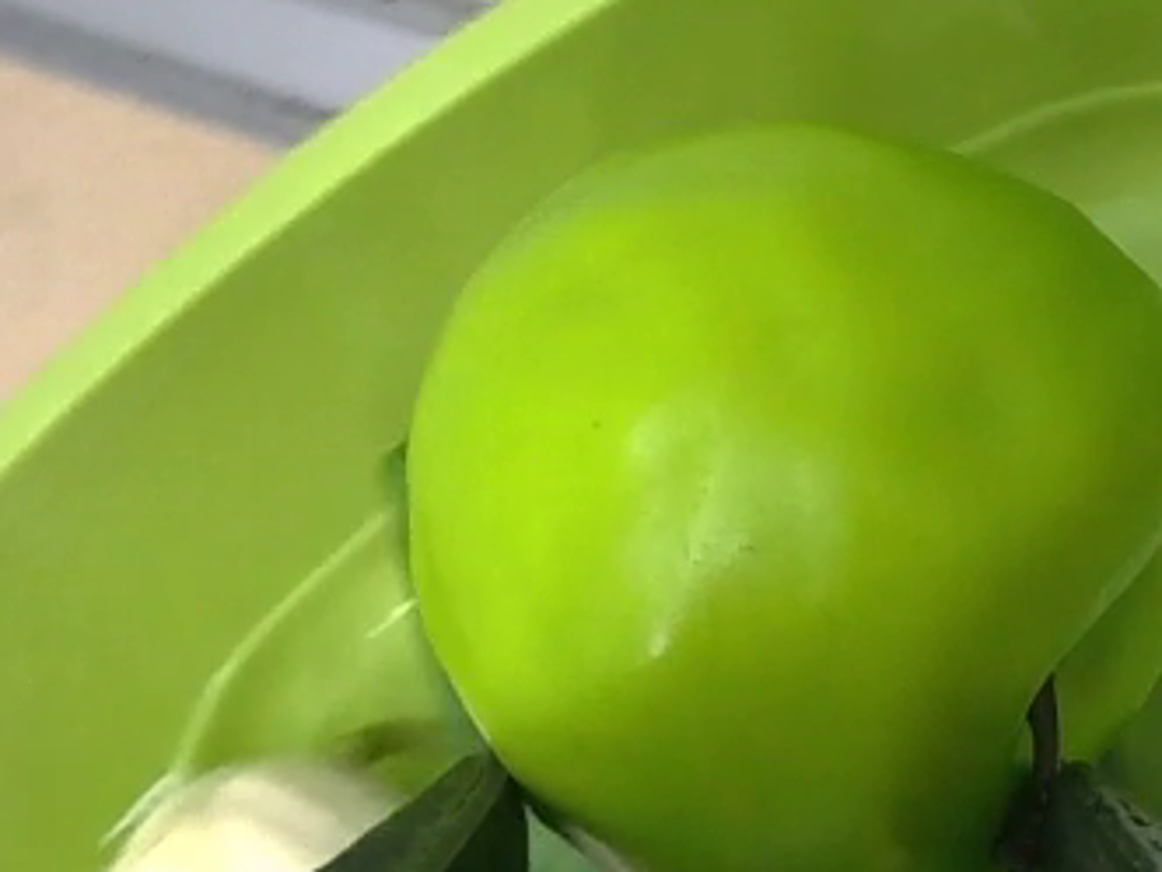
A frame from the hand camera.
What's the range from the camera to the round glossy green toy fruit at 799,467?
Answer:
About 11.7 cm from the camera.
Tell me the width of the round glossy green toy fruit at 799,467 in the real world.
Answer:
Something like 7.3 cm.
